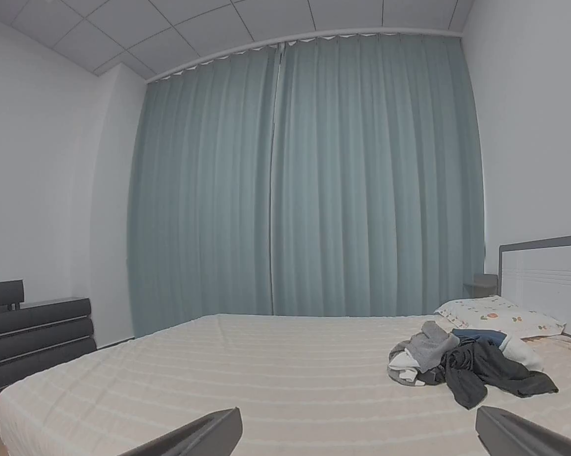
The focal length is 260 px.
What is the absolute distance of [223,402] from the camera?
553 millimetres

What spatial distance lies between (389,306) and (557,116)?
5.279ft

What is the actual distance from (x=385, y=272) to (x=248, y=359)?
129.7 cm

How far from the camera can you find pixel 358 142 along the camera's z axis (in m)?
2.000

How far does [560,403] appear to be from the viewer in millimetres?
258

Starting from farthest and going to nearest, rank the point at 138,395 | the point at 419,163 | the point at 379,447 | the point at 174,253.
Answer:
the point at 174,253
the point at 419,163
the point at 138,395
the point at 379,447

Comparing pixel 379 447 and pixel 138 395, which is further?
pixel 138 395

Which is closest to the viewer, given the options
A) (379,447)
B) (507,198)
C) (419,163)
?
(379,447)

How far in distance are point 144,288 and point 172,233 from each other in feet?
2.100

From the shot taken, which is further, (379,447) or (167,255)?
(167,255)

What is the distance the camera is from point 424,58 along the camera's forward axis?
194.7 centimetres

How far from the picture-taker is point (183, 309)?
2316 mm

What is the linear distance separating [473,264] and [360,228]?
3.097 feet

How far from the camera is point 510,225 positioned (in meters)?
1.205

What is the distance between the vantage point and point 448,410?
0.381m

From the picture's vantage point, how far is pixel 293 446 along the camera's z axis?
362mm

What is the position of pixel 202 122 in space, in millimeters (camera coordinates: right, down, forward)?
(-820, -1024, 2513)

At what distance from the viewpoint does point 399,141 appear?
1902 millimetres

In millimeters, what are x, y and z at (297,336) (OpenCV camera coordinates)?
(40, 504, 1142)

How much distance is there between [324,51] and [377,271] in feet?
6.798

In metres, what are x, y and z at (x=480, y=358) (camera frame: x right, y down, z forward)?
(0.533, 0.349, 0.509)

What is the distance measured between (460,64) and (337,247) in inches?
79.10

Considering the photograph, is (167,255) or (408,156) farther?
(167,255)
